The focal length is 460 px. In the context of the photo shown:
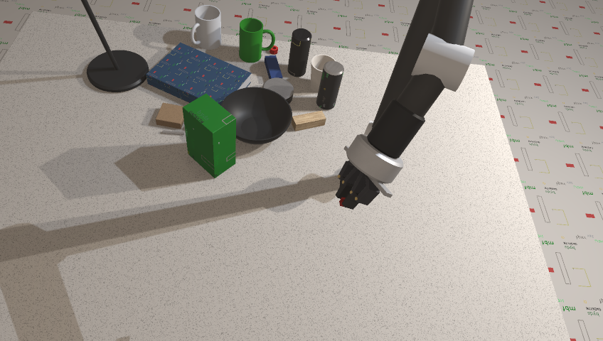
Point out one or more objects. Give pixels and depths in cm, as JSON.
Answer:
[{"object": "block", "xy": [272, 67], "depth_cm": 129.2}, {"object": "box", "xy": [210, 135], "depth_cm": 95.7}, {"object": "book", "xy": [196, 75], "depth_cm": 121.9}, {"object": "mug", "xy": [207, 28], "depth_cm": 127.6}]

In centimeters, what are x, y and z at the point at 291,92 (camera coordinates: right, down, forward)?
(-2.6, -20.9, 122.7)

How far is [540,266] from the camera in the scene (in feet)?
3.427

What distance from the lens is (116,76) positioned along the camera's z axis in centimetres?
120.4

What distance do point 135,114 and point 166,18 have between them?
1797 millimetres

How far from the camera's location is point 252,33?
4.080ft

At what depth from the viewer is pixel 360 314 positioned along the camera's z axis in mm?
926

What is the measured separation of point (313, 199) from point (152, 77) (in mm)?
536

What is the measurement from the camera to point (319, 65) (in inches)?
50.21

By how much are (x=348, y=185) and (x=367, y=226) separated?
1.371ft

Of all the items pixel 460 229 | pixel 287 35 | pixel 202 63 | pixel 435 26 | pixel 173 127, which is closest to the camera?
pixel 435 26

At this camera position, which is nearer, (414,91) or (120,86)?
(414,91)

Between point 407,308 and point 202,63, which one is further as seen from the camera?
point 202,63

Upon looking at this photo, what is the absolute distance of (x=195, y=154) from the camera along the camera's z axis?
1072 millimetres

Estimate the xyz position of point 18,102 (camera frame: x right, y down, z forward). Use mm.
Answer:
(-702, -169, 1135)

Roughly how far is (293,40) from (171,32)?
1.304ft

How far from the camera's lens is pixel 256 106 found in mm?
1205

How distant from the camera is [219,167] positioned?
1057 mm
